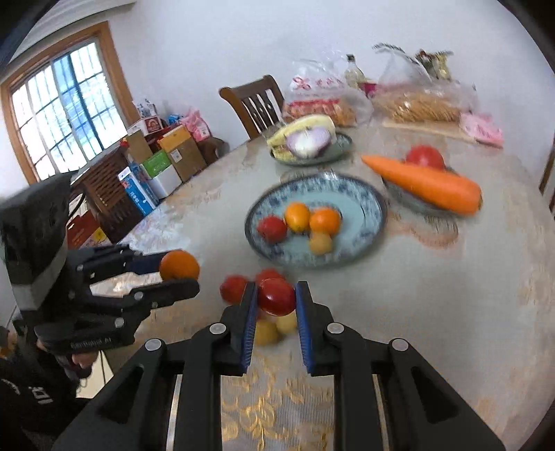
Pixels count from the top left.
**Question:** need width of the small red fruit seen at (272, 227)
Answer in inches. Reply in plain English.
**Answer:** Width-wise, the small red fruit seen at (272, 227) comes in at 1.1 in.

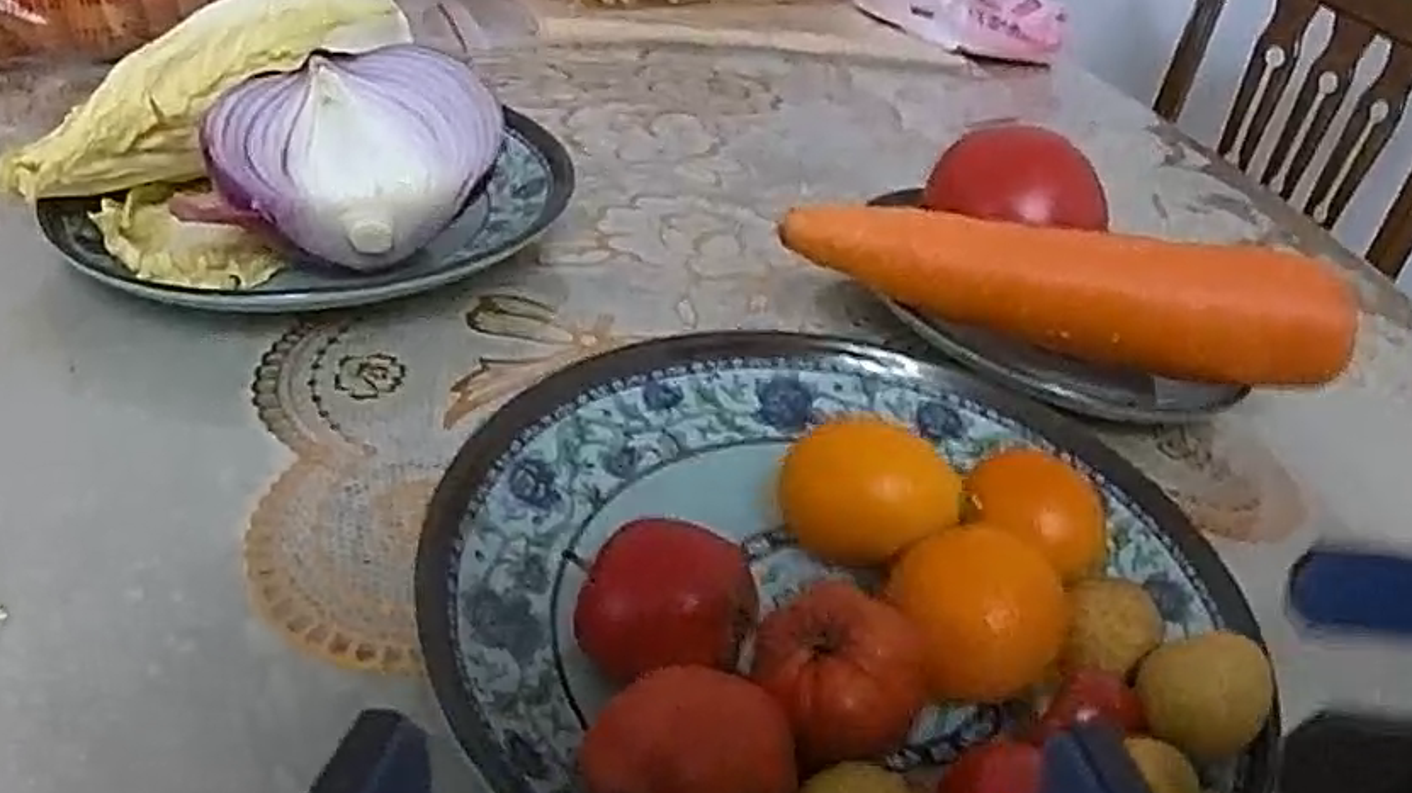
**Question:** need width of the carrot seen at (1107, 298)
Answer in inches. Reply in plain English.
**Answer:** Width-wise, the carrot seen at (1107, 298) comes in at 1.4 in.

